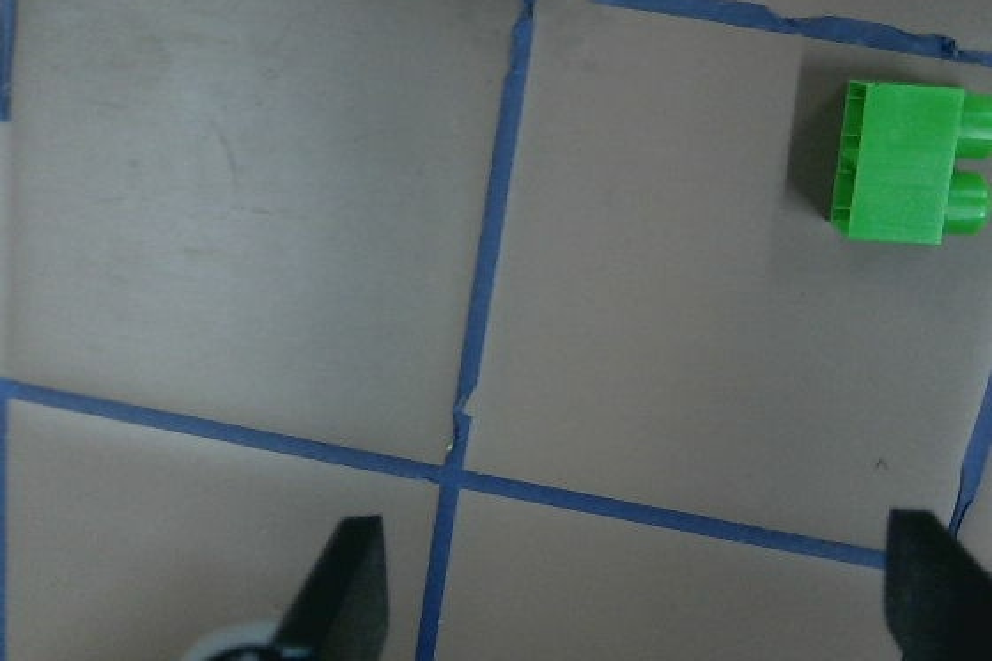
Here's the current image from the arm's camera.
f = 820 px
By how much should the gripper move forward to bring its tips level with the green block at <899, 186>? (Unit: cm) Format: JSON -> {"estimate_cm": 17.2}
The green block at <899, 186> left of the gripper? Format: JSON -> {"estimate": false}
